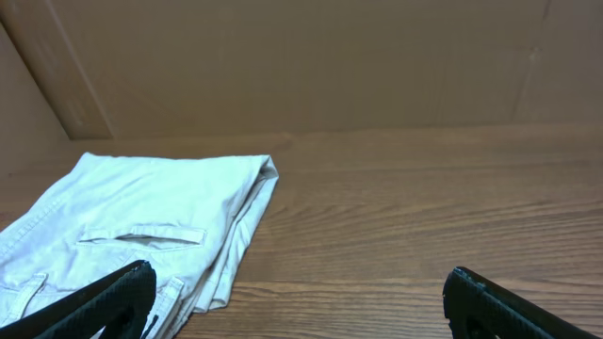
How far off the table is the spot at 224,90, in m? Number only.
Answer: 0.092
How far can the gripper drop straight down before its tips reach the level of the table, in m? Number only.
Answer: 0.168
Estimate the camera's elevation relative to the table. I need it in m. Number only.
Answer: 0.245
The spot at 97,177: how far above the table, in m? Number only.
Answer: 0.049
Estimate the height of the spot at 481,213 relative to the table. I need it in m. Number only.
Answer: 0.000
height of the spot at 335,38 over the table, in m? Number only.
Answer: 0.172
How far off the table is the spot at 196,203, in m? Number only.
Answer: 0.049
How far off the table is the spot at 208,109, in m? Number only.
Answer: 0.055
